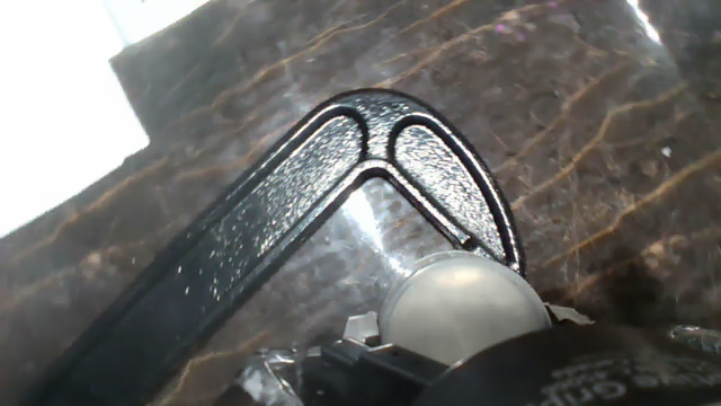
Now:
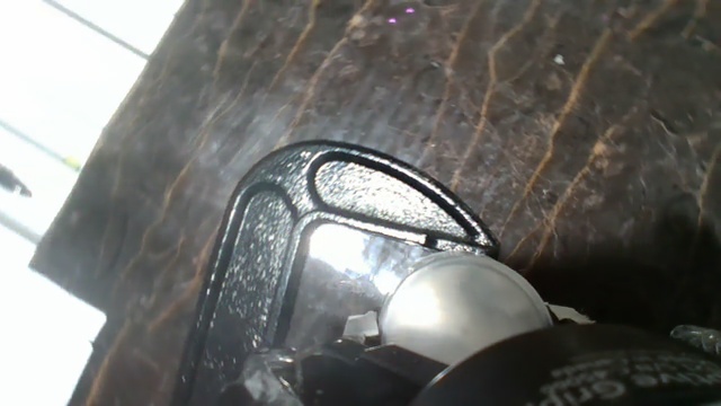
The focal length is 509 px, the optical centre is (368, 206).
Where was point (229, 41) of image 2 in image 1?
out of view
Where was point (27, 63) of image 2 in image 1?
out of view
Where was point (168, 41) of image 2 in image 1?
out of view
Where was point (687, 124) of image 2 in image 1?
out of view
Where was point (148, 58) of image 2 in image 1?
out of view
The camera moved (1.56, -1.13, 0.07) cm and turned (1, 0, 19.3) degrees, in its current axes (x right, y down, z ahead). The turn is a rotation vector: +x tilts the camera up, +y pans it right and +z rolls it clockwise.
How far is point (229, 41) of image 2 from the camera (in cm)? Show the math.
Same point in image 1: out of view, so can't triangulate
Depth by eye: about 28.3 cm
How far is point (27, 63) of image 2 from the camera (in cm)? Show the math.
Same point in image 1: out of view, so can't triangulate
Depth by eye: about 29.0 cm
